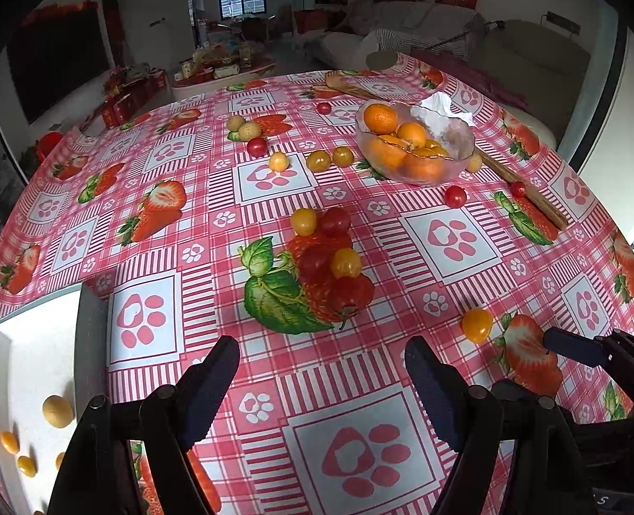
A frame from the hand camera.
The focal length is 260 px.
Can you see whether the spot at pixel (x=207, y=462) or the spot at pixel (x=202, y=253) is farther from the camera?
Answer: spot at pixel (x=202, y=253)
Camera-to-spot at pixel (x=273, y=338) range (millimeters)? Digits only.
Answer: 150
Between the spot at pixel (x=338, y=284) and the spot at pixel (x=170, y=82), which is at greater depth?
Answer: spot at pixel (x=170, y=82)
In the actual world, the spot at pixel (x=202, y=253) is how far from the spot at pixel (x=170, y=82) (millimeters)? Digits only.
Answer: 4099
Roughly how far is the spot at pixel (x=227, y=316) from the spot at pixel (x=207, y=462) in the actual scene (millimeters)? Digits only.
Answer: 95
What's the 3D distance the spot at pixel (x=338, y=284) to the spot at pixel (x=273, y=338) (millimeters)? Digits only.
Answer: 51
